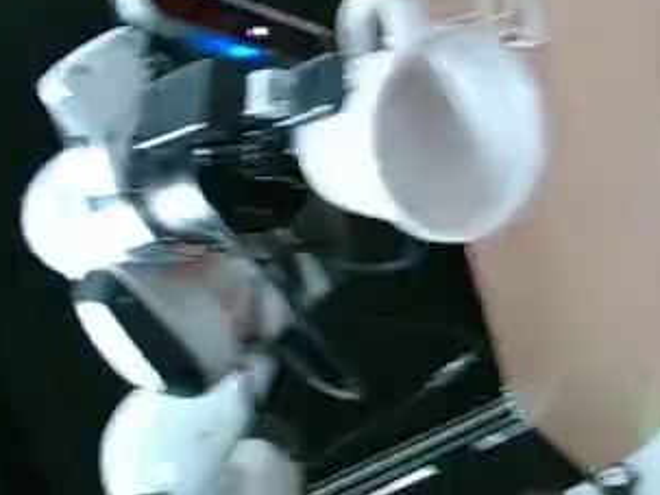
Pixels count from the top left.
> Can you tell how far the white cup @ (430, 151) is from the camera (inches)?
Around 13.8 in
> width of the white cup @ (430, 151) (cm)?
Around 8.9 cm
